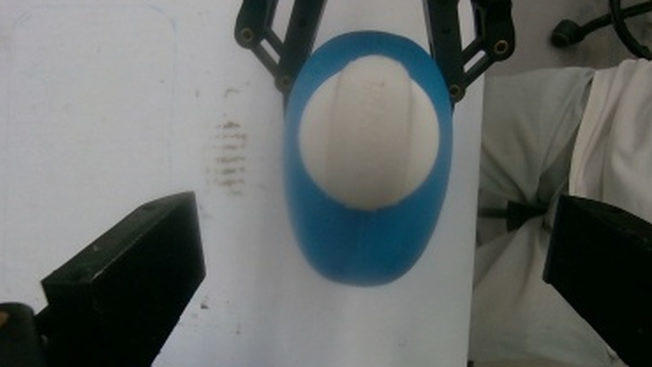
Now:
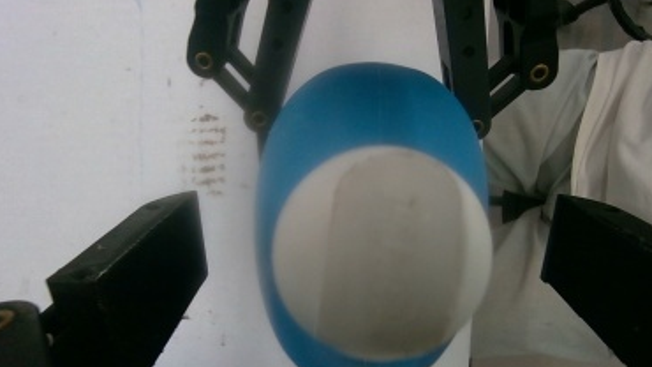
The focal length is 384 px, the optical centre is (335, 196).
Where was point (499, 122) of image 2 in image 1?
[500, 134]
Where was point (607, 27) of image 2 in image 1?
[613, 48]
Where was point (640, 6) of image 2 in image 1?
[646, 27]
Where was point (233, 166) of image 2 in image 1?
[252, 169]
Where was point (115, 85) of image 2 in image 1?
[149, 95]
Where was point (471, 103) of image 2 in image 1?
moved
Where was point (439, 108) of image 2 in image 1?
moved
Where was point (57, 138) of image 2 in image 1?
[96, 142]
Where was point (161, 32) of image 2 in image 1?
[191, 49]
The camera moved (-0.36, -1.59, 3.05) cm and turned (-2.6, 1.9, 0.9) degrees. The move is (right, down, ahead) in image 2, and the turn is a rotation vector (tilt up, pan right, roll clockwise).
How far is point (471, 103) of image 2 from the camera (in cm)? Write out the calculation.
Match in image 1: it moved, so can't triangulate
Depth by eye ≈ 9.8 cm
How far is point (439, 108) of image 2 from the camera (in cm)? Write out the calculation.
Match in image 1: it moved, so can't triangulate
Depth by eye ≈ 6.8 cm
